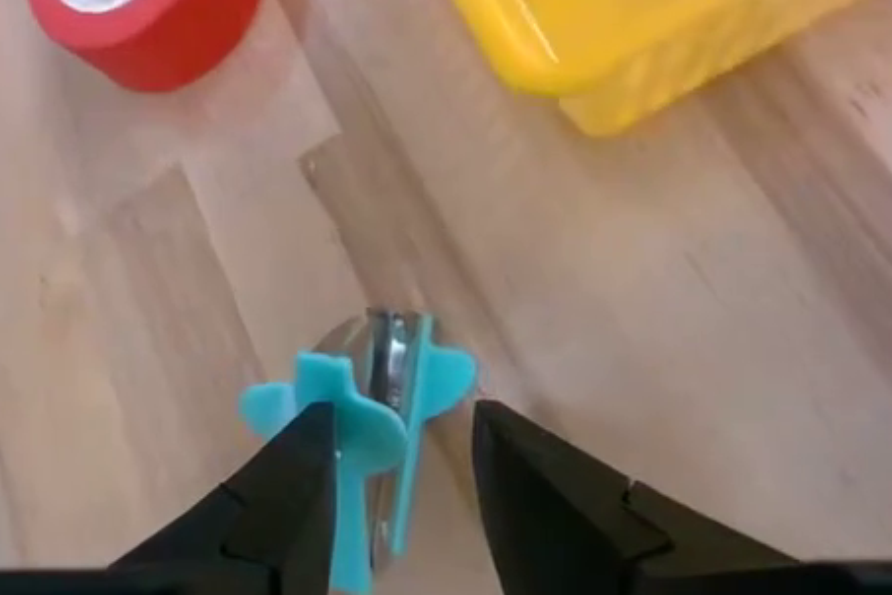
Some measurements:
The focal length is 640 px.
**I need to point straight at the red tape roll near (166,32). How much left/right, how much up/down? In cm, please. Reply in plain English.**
Go 5.7 centimetres left and 6.9 centimetres up.

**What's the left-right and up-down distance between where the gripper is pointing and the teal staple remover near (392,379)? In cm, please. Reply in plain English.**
Shift 0.4 centimetres left and 0.5 centimetres up.

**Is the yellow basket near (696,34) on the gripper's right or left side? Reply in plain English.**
Should be right.

